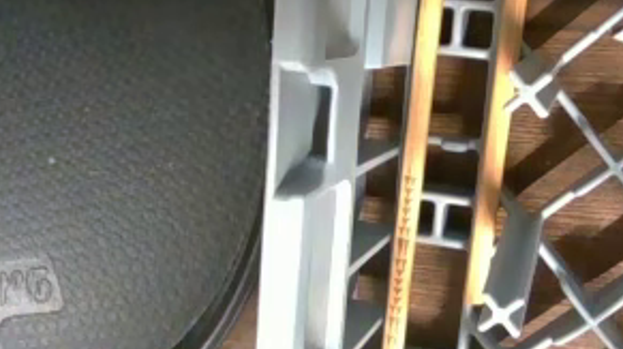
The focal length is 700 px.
As the crow flies, the grey plastic pegged rack near 311,187 to the spot at 287,99 is 0.9 inches.
Of the spot at 495,225 and the grey plastic pegged rack near 311,187, the shallower in depth is the grey plastic pegged rack near 311,187.
Comparing the spot at 392,298 with the spot at 350,165, the object at greater depth is the spot at 392,298.
As the crow flies, the spot at 570,200 to the spot at 350,165 is 3.2 inches.
The spot at 574,140 is at a depth of 9.3 inches.
From the spot at 525,189 to the spot at 495,225 it is 0.9 inches.
